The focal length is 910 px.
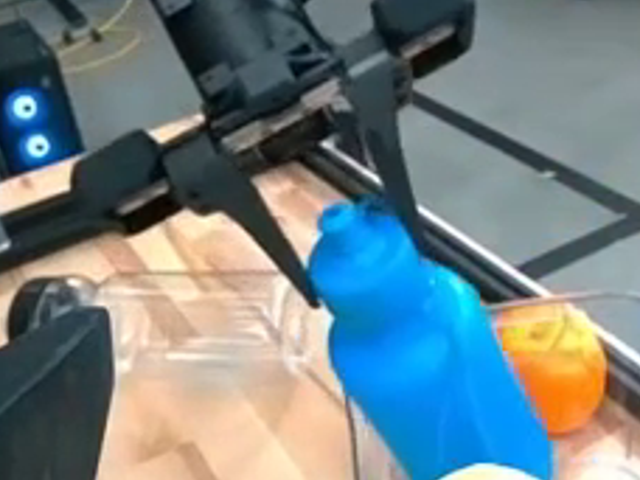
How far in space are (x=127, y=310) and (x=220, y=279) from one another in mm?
75

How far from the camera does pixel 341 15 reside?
11.692 ft

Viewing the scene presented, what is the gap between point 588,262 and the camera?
2.025m

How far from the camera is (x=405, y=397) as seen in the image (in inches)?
15.84

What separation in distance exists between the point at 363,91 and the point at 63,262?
1.604 ft

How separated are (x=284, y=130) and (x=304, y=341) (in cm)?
27.4

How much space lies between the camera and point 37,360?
0.293 ft

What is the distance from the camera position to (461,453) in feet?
1.367

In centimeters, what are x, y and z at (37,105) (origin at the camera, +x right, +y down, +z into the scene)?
(-66.2, -31.7, 213.1)

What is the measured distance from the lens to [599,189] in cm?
227.3

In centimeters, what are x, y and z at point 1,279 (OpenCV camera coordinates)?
(-27.1, 3.3, 77.9)

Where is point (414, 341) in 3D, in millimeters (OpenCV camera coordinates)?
(40, 43, 394)

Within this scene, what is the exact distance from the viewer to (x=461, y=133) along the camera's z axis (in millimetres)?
2612

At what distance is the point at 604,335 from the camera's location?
0.567 meters

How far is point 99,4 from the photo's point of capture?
12.778 ft

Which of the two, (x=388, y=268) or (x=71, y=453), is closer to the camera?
(x=71, y=453)

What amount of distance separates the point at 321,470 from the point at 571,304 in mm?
181

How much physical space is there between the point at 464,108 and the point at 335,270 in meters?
2.449

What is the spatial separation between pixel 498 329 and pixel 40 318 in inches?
12.62
